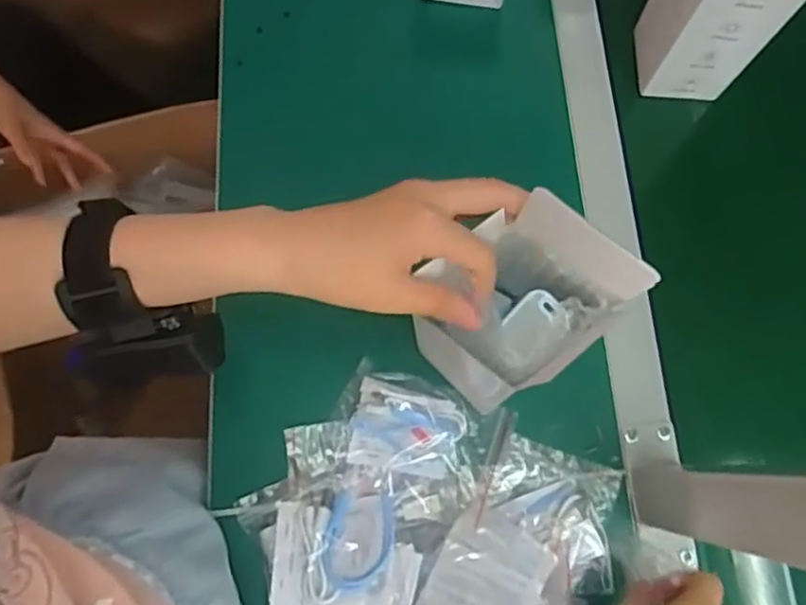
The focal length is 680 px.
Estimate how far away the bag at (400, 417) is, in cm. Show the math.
Edges: (348, 416), (467, 437)
Actual size: about 8.8 cm
Size in pixels = sqrt((467 - 348)^2 + (437 - 416)^2) = 121 px
Distance from the camera = focal length * actual size / size in pixels = 680 * 8.8 / 121 = 49.5 cm
